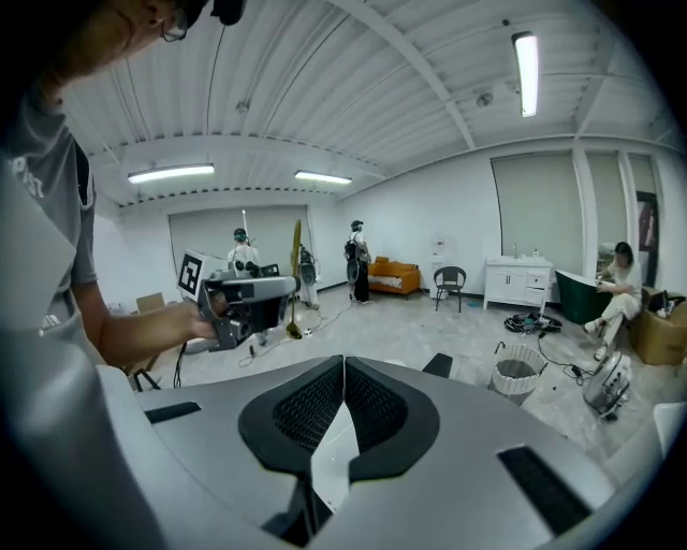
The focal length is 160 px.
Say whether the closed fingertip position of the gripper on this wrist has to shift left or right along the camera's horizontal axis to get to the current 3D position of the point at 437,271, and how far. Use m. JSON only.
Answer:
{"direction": "right", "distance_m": 1.621}

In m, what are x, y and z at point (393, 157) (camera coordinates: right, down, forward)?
(0.951, -2.342, 2.673)

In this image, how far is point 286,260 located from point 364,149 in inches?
118.97

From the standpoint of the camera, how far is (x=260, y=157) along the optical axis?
80.73 inches

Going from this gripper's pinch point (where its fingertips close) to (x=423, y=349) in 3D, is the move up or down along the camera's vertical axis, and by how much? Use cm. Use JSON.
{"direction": "down", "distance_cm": 76.4}

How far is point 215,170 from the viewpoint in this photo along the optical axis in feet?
6.479

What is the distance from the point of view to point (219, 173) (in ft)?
6.939

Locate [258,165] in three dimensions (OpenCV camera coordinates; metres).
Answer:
(-1.494, -1.929, 2.290)

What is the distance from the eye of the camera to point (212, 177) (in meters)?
2.146

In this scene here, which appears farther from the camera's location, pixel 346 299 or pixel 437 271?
pixel 346 299

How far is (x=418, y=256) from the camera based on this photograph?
10.917 feet

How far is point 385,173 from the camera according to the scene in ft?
10.482

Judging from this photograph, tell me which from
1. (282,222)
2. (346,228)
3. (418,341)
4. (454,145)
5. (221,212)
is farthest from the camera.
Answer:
(346,228)

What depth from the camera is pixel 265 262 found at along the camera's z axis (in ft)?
12.097

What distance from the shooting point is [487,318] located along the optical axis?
1.865m

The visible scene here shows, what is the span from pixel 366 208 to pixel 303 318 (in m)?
3.083

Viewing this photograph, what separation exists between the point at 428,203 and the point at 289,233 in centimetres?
333.5

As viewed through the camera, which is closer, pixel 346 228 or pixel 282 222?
pixel 282 222

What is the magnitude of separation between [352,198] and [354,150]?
1881mm

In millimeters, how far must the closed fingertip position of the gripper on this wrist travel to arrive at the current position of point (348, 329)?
2354

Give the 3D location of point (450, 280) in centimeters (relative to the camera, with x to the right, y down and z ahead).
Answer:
(183.2, 6.0, 252.5)

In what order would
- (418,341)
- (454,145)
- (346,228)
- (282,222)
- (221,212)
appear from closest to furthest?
(418,341) → (454,145) → (221,212) → (282,222) → (346,228)

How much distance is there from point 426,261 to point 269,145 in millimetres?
3433

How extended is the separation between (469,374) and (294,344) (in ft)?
6.754

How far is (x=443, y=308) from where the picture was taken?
2.474 m

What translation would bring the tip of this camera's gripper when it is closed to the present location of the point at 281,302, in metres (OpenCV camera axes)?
(-0.094, -0.013, 0.143)

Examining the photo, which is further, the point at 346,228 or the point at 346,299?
the point at 346,228
